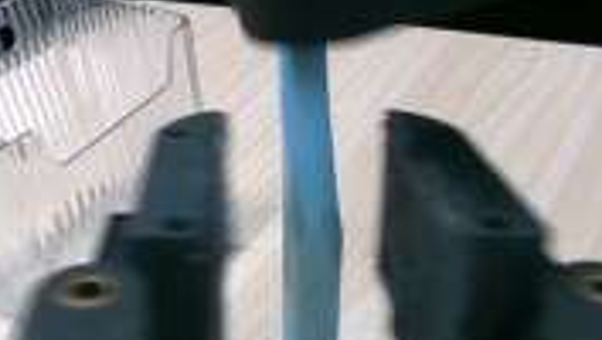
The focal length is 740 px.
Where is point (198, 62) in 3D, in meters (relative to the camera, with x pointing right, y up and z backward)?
(-0.071, 0.075, -0.506)

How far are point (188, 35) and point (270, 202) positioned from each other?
10.3 cm

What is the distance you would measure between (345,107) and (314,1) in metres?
0.34

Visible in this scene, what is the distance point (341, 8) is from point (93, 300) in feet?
0.15

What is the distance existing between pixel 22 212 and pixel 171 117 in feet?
0.25

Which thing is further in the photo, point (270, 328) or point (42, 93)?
point (42, 93)

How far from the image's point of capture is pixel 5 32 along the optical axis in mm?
324

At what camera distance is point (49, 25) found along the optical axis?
1.106 feet

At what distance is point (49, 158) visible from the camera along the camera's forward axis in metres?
0.25

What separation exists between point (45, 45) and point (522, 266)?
1.007 ft

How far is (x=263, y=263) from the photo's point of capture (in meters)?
0.33

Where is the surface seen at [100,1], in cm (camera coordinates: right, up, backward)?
(-9.1, 7.6, -32.3)

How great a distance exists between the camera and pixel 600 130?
387mm

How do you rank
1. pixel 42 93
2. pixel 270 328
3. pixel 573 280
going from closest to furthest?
pixel 573 280 → pixel 270 328 → pixel 42 93

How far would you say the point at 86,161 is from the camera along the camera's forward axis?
269 mm

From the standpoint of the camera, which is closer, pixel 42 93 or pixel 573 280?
pixel 573 280

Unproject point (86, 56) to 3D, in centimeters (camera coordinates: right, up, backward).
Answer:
(-10.2, 5.4, -34.2)

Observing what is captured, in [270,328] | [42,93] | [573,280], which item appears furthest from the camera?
[42,93]

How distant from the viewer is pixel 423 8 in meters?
0.09

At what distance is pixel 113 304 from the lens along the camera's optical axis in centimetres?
6.7

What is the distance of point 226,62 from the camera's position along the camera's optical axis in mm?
500

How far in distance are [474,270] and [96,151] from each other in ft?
0.72
